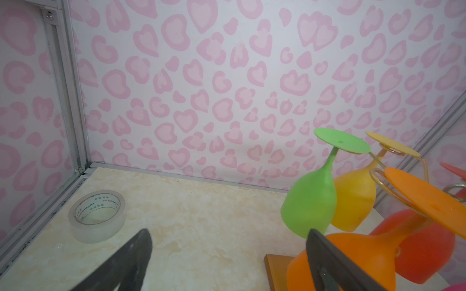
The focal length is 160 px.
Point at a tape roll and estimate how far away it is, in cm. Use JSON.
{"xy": [96, 214], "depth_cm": 39.5}
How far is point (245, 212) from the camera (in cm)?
51.7
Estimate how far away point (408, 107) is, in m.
0.570
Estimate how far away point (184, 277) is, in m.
0.336
